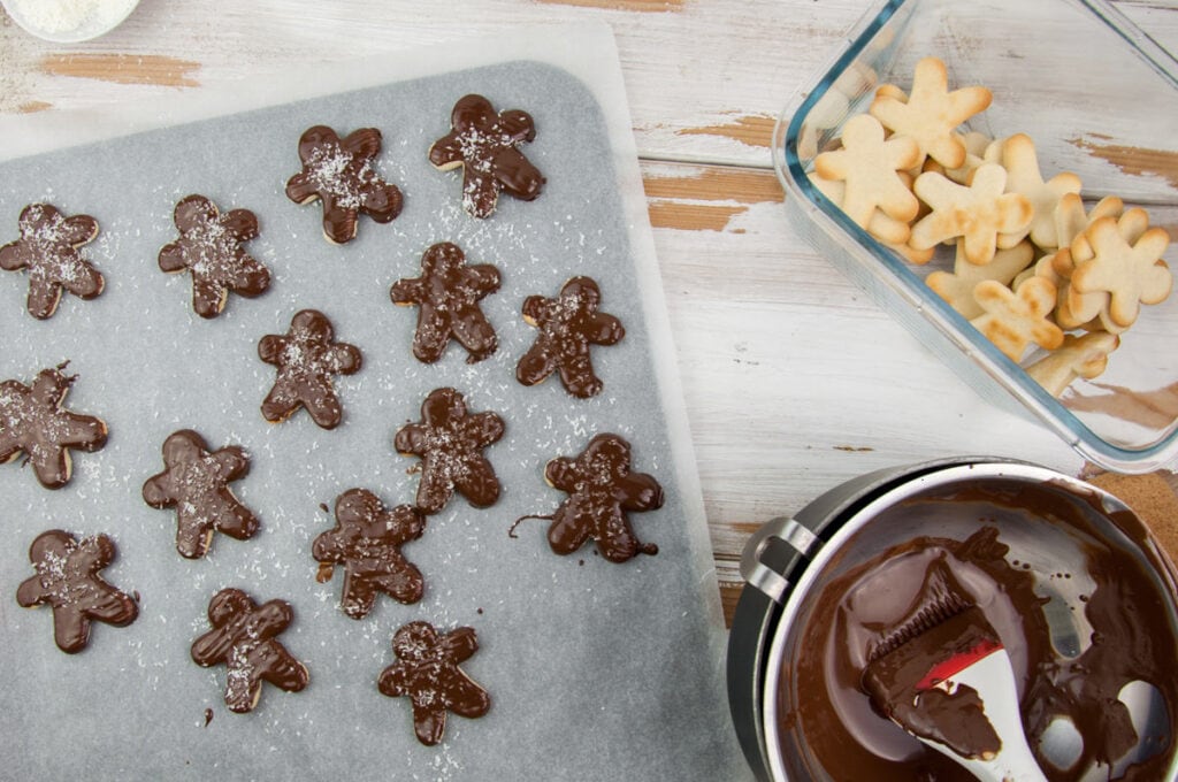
> Depth of the pan handle at 772,566 from the viewer?
[A] 34.5 inches [B] 21.4 inches
[B] 21.4 inches
> Please report the distance between the lens and the chocolate covered gingerbread man cookie at 372,551.
[A] 54.4 inches [B] 25.9 inches [C] 12.3 inches
[B] 25.9 inches
> Please determine how far apart the pan handle at 772,566 and the chocolate covered gingerbread man cookie at 372,551 are.
[A] 8.3 inches [B] 24.7 inches [C] 14.3 inches [D] 42.6 inches
[A] 8.3 inches
> So how far away from us is point 1024,15 in this picture?
[A] 192.2 inches [B] 50.9 inches [C] 26.2 inches [D] 98.9 inches
[C] 26.2 inches
